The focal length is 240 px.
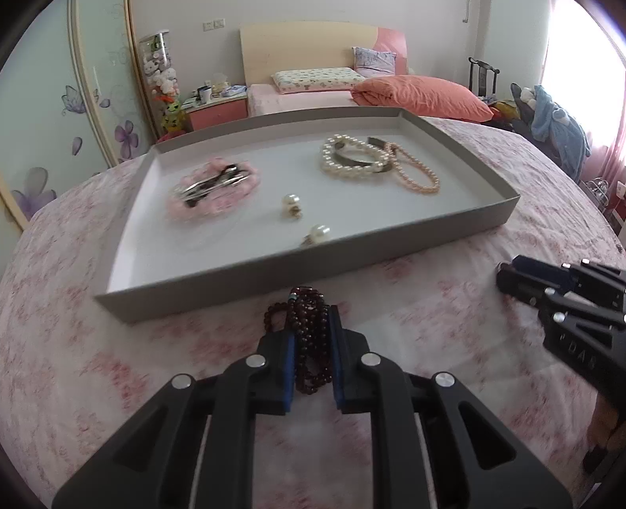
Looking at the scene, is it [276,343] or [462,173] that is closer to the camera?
[276,343]

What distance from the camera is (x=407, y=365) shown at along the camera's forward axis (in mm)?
111

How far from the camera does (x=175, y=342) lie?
0.388 feet

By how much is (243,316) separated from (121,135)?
1740 millimetres

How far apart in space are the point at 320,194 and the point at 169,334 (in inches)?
5.99

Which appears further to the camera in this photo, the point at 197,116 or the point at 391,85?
the point at 197,116

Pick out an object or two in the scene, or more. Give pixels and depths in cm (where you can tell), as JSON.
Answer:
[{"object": "dark red bead bracelet", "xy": [310, 345]}, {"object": "grey tray", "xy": [274, 278], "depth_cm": 12.7}]

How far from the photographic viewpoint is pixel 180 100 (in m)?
1.516

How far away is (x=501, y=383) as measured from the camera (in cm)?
9.5

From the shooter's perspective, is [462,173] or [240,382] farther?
[462,173]

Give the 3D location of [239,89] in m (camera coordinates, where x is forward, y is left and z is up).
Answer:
(1.496, 0.563, 1.272)

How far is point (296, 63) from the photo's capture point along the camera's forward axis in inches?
60.77

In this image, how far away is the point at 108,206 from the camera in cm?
20.8

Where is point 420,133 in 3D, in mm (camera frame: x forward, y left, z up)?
(259, -135, 152)

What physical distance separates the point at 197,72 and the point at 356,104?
53.50 inches

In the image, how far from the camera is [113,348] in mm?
110

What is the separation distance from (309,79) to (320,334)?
5.829 feet

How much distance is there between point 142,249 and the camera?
160mm
